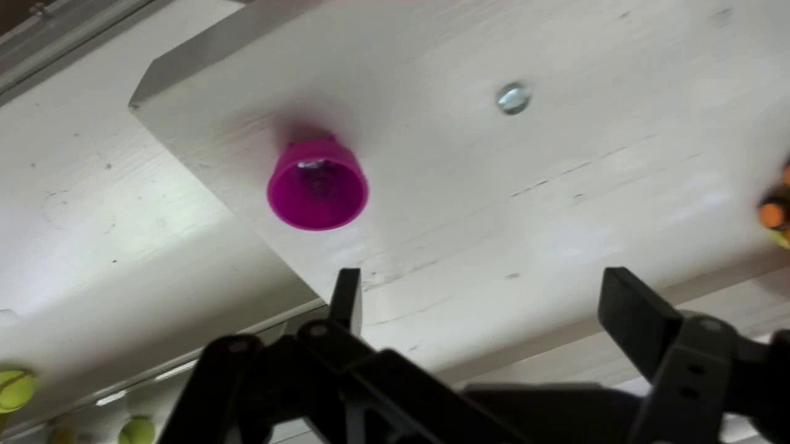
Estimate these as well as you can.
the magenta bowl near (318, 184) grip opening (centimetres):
5.3
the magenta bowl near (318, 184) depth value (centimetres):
27.6
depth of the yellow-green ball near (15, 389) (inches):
27.8
